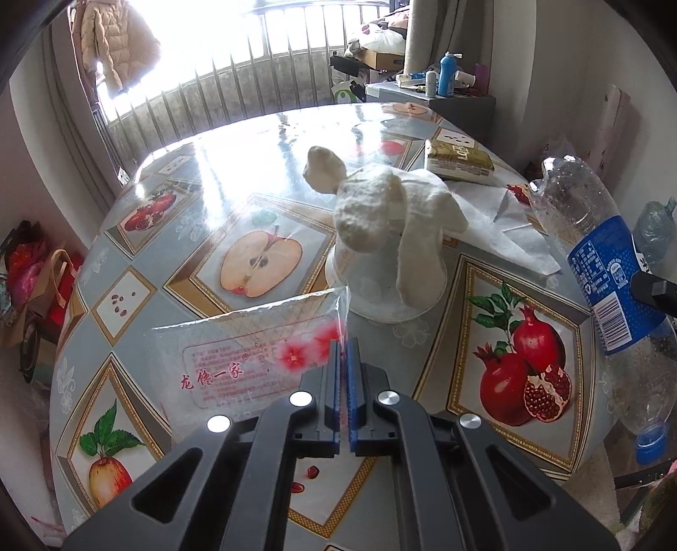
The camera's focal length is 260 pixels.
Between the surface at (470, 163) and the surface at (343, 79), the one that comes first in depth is the surface at (470, 163).
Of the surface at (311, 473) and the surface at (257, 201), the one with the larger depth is the surface at (257, 201).
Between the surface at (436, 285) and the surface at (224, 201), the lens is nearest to the surface at (436, 285).
